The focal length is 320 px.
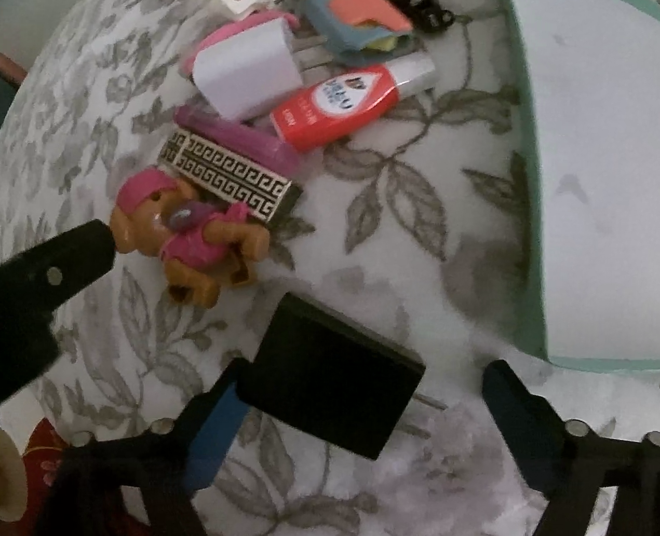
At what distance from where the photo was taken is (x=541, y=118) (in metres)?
0.109

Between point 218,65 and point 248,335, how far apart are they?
0.117 metres

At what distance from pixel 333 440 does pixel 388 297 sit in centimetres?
5.8

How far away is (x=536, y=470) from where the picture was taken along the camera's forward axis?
57 millimetres

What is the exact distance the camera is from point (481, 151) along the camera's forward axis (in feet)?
0.386

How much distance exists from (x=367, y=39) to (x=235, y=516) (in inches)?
9.38

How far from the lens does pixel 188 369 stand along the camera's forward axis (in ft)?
0.456

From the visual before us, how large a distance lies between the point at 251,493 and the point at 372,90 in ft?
0.618

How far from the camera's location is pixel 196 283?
117 millimetres

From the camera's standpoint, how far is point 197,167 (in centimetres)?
13.3

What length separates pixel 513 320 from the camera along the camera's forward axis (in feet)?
0.352

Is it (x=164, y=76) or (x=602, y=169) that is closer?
(x=602, y=169)

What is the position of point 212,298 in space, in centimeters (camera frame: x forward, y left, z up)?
(11.8, 4.6, -1.2)

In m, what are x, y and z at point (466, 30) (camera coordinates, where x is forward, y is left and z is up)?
(0.125, -0.069, 0.129)

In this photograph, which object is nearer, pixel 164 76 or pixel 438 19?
pixel 438 19

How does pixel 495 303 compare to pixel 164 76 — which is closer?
pixel 495 303

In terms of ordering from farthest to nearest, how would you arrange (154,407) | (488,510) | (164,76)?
(164,76), (154,407), (488,510)

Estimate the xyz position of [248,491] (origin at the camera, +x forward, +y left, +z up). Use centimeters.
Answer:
(12.3, 4.3, -10.6)

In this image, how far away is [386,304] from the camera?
12.1 centimetres

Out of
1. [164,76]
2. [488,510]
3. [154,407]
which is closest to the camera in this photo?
[488,510]

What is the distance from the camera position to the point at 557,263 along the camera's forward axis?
10.3cm

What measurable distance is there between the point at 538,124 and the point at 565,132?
0.014 m

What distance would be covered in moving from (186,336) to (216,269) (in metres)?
0.040
